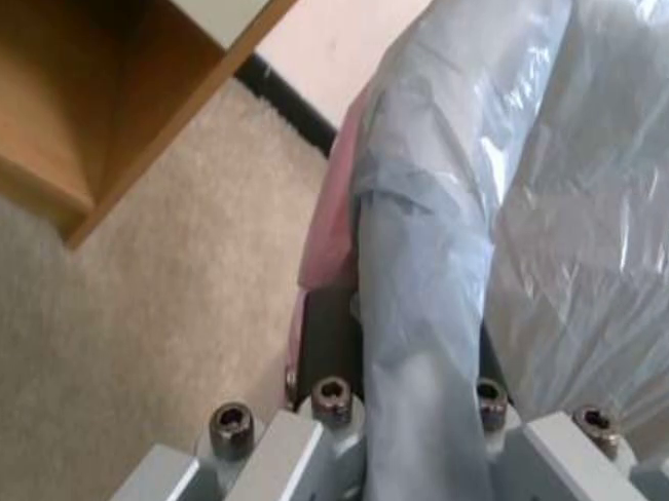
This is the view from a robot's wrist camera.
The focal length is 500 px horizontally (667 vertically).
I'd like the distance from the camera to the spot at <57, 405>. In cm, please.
About 46.9 centimetres

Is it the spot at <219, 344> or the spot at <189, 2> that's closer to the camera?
The spot at <189, 2>

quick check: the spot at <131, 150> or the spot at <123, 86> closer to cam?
The spot at <131, 150>

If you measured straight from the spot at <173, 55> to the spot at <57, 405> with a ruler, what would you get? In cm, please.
About 26.8 centimetres

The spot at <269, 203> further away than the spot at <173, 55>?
Yes

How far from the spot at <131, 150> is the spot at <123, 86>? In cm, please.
About 10.3 centimetres

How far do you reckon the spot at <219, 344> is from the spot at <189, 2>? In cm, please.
About 37.5 centimetres

